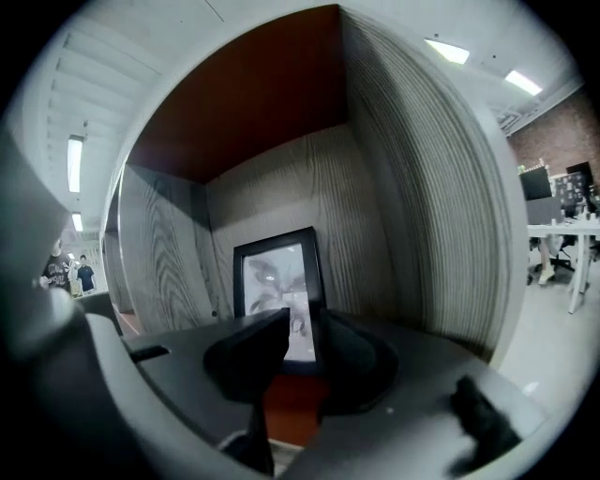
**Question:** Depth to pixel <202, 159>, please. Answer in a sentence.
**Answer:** That's 14.7 cm.

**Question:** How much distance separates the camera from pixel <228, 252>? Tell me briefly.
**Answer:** Looks like 19.5 cm.

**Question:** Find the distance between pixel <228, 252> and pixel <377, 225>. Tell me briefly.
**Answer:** Roughly 20.1 cm.

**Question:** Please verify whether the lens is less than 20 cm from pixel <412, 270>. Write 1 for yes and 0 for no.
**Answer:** 1

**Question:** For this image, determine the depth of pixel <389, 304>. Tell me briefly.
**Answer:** About 14.0 cm from the camera.

